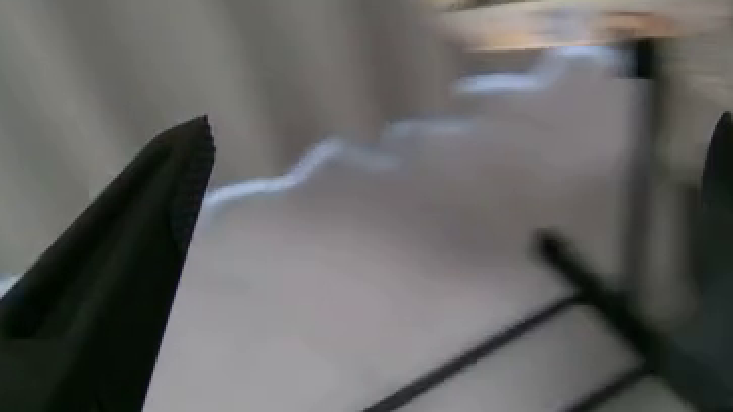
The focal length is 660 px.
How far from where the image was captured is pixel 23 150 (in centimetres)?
104.9

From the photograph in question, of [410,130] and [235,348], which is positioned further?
[410,130]

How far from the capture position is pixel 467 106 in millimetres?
1342

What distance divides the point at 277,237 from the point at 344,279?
16.8 centimetres

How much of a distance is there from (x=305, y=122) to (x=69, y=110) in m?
0.407

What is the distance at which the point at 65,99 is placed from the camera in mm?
1025

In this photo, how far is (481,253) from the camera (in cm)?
106.4

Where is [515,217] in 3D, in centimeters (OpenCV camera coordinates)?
(25.5, 1.9, 110.8)

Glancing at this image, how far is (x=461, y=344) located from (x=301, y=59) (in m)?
0.568

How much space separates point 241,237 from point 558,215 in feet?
1.823

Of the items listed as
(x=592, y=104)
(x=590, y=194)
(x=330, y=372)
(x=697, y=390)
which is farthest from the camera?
(x=592, y=104)

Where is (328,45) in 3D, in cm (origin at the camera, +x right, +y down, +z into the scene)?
(-6.6, -28.1, 113.8)

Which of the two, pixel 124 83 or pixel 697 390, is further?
pixel 124 83

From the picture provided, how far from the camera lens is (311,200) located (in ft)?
4.041

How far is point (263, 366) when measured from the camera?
99.5cm

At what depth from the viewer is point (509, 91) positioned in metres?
1.354

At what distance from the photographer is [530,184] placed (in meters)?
1.157

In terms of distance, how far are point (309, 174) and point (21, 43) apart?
1.762 feet

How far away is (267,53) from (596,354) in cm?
71.0

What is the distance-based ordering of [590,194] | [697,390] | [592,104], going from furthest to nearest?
[592,104], [590,194], [697,390]

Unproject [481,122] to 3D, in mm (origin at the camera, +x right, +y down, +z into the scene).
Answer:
(232, -168, 1300)

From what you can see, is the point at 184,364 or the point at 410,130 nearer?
the point at 184,364

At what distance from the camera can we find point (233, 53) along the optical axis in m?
1.094
